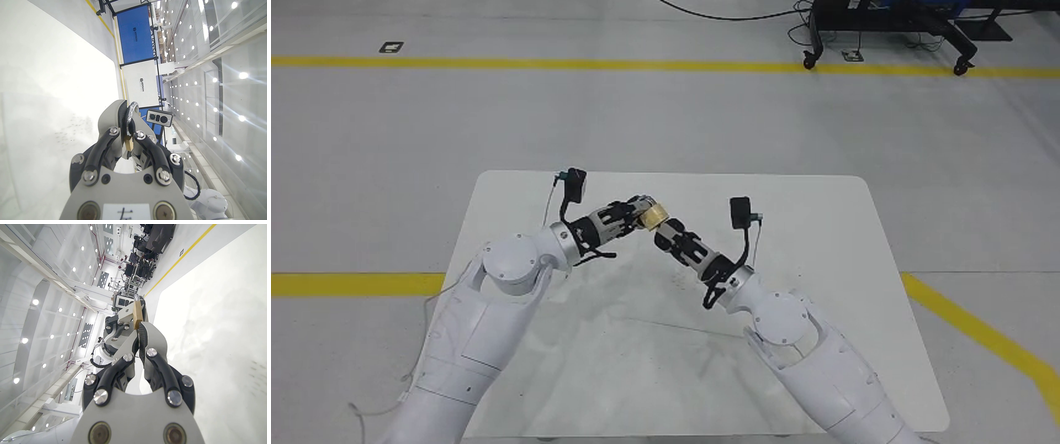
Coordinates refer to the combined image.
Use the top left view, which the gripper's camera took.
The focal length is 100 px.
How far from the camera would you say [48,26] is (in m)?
0.212

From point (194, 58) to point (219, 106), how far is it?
9.833 feet

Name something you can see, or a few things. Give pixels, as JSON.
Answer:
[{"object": "silver shackle", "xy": [132, 109]}]

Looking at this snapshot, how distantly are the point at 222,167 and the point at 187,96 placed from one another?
456.6 cm

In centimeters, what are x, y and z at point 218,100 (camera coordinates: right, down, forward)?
(465.5, -49.0, 502.6)

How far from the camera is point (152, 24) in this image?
9.028ft

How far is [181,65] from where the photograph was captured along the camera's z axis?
19.175 ft

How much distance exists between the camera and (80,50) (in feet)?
1.068

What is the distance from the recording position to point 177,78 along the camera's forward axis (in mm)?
7432

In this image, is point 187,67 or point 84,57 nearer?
point 84,57

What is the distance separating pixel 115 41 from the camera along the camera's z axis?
296.3 centimetres

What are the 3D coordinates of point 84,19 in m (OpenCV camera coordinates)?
(-0.718, -1.420, 1.471)

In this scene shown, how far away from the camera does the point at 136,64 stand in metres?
3.133

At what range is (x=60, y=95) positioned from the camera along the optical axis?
24.3 cm

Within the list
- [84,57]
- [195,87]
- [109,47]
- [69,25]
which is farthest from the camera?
[195,87]

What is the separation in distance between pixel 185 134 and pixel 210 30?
633.9 cm

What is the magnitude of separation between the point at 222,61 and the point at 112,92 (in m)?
6.491

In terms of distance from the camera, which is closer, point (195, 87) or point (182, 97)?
point (195, 87)
